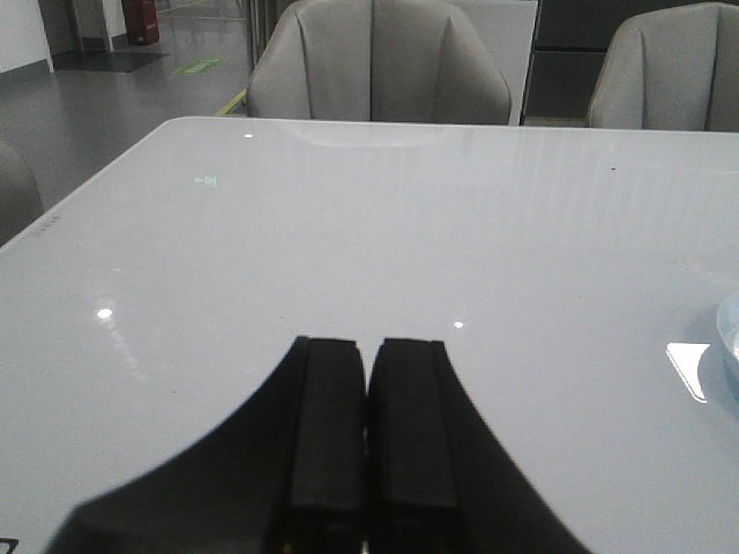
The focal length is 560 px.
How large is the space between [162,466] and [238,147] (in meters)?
0.723

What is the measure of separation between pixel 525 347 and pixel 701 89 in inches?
33.72

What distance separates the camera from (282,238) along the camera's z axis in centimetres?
53.0

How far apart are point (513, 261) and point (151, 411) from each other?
313 mm

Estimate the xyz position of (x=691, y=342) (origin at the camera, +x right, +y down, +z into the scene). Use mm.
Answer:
(224, 63, 399)

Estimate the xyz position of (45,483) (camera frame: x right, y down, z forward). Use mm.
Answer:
(-163, 117, 287)

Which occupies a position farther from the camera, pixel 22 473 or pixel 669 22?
pixel 669 22

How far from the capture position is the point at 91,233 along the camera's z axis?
0.531 metres

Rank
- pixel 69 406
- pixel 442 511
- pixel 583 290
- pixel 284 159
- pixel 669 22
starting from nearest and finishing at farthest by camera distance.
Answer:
pixel 442 511
pixel 69 406
pixel 583 290
pixel 284 159
pixel 669 22

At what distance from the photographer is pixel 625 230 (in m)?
0.554

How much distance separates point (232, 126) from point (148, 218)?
0.321 metres

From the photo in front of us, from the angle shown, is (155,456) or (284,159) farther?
(284,159)

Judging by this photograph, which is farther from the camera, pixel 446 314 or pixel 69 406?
pixel 446 314

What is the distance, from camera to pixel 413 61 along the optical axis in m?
1.089

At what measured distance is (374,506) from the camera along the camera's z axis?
0.075 meters

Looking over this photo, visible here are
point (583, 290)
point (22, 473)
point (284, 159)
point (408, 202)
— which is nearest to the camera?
point (22, 473)

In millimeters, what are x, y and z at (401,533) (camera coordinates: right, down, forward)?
(4, 35, 71)

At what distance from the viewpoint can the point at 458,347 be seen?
0.388 metres

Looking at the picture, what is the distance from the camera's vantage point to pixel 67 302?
16.86 inches

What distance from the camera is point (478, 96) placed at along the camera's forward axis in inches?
40.82

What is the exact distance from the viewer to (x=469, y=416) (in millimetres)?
91

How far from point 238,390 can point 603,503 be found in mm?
210

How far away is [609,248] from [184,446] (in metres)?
0.397
